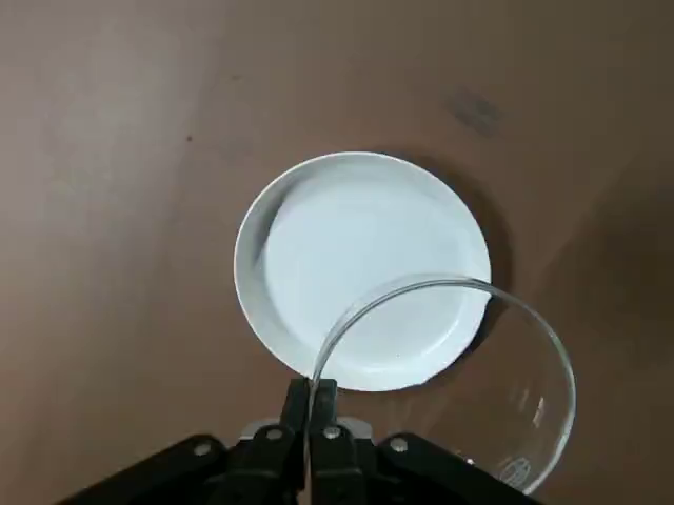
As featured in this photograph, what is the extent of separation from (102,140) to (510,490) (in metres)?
0.34

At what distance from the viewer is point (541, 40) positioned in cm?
24.1

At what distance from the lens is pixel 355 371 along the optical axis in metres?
0.33

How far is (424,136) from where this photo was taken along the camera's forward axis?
10.61 inches

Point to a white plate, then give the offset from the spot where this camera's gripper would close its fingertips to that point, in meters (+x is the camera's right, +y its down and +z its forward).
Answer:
(347,231), offset (0.015, -0.071, 0.143)

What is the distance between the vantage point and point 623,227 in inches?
10.50

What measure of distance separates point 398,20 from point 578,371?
28.0 cm

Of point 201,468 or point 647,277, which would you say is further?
point 647,277

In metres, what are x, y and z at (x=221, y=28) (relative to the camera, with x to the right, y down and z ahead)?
(-0.077, -0.150, 0.269)

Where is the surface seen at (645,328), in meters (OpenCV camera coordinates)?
(0.217, 0.053, 0.286)

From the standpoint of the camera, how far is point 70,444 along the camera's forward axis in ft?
1.40

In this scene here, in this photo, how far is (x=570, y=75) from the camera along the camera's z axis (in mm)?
244

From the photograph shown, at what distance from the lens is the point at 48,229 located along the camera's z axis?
344 millimetres

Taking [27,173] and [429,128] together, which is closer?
[429,128]

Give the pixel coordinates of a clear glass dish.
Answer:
(527, 390)

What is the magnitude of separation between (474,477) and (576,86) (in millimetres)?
245

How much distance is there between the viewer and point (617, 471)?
1.072ft

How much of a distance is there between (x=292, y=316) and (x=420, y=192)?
141mm

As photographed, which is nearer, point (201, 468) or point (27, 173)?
point (201, 468)
